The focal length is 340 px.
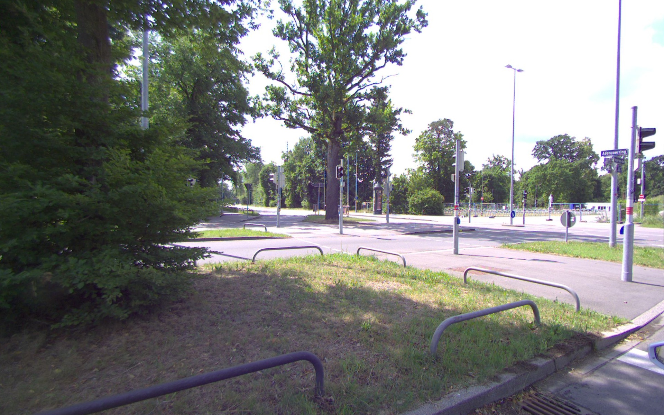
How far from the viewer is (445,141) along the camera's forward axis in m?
79.8

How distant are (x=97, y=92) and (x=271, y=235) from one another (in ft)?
33.5

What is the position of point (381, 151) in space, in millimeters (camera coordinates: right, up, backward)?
(9849, 11568, -70513)

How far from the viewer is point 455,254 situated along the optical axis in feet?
33.2

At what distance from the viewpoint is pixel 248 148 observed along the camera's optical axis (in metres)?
32.9

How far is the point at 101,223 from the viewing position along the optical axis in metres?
3.60

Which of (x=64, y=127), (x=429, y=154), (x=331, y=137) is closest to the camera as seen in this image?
(x=64, y=127)

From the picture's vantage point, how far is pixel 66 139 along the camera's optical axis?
12.4 feet

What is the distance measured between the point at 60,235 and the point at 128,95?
1539 mm

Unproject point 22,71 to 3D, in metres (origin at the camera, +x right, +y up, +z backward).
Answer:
(-2.87, 1.22, -3.14)

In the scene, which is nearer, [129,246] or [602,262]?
[129,246]

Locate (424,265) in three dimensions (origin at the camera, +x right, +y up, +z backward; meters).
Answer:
(2.19, -1.30, -8.30)

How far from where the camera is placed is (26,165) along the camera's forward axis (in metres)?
3.79

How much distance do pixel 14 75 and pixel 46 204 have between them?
118 centimetres

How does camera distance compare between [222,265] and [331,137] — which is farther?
[331,137]

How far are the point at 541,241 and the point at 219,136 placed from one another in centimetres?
2626

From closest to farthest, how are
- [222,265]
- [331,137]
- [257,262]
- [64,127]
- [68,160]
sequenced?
[64,127], [68,160], [222,265], [257,262], [331,137]

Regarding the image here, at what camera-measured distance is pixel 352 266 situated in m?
7.26

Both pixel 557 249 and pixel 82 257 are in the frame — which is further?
pixel 557 249

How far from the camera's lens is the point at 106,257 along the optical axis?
133 inches

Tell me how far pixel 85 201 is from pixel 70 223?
0.92ft

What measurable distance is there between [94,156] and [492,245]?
12.1m

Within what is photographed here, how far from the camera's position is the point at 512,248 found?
11.5 meters
